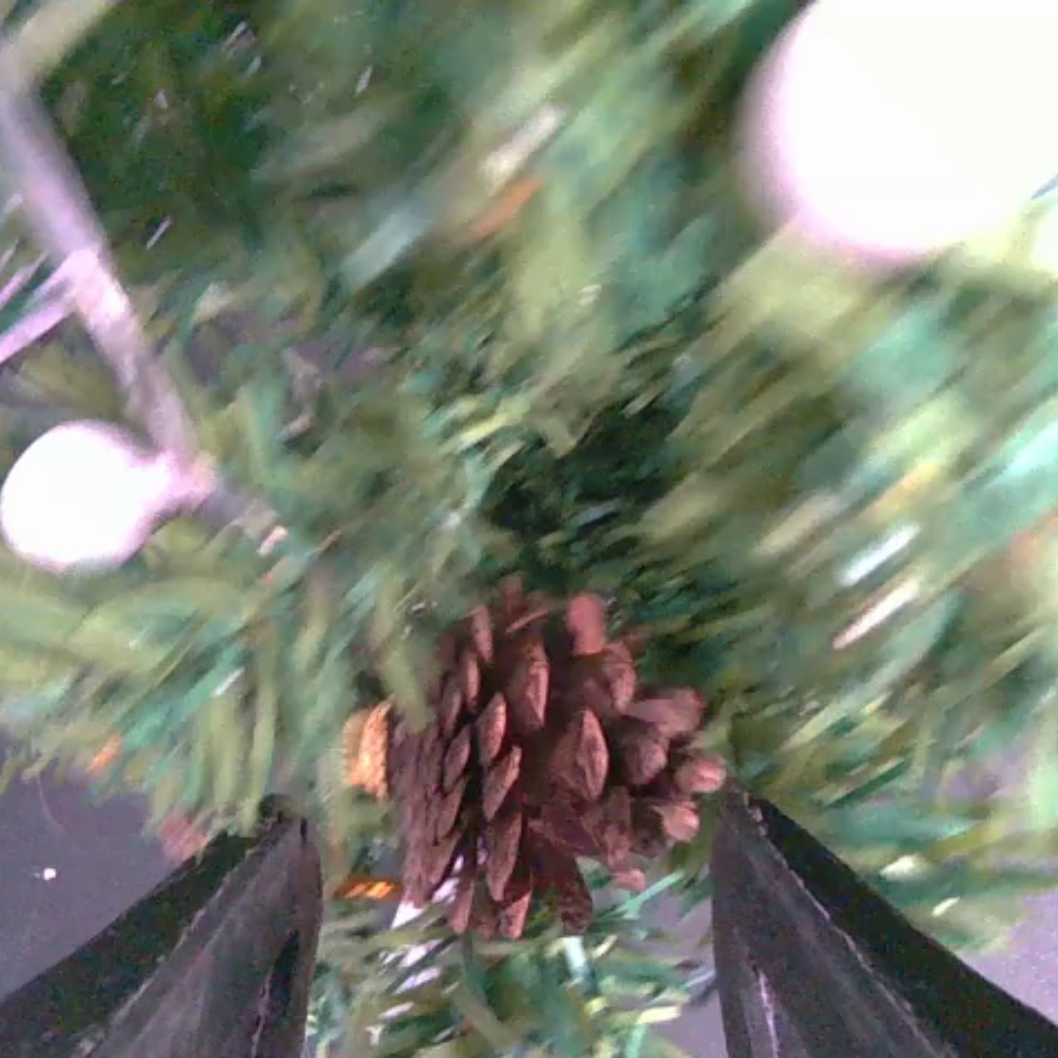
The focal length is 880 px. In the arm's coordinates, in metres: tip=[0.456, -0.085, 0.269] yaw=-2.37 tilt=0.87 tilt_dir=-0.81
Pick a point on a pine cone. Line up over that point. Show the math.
Pine cone: at (544, 767)
Where the gripper would land: (521, 846)
Gap right in the picture ≈ 0.002 m
Gap up in the picture ≈ 0.009 m
Picture right, in the arm's axes = (cos(yaw), sin(yaw)) = (cos(-2.37), sin(-2.37)) = (-0.717, -0.697)
Picture up, in the arm's axes = (-sin(yaw), cos(yaw)) = (0.697, -0.717)
Move = gap right × picture right + gap up × picture up = 0.002 × (-0.717, -0.697) + 0.009 × (0.697, -0.717) = (0.005, -0.008) m
New position = tip + move = (0.456, -0.085) + (0.005, -0.008) = (0.461, -0.093) m
Distance to move = √(0.005² + (-0.008)²) = 0.009 m
Already lined up (within 0.02 m)? 0.009 < 0.02, so yes
